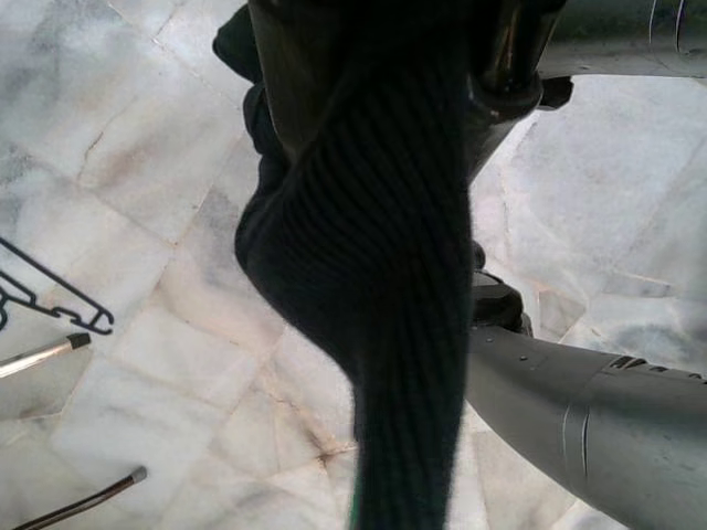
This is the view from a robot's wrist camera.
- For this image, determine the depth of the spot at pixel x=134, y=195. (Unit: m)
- 0.747 m
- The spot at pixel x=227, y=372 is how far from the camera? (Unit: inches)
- 33.1 in
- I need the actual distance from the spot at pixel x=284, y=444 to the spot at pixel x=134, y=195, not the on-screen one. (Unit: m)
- 0.555 m
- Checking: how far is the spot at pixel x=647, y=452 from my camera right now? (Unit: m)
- 0.216 m
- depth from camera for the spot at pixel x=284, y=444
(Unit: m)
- 0.892 m
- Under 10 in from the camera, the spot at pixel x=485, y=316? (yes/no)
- no
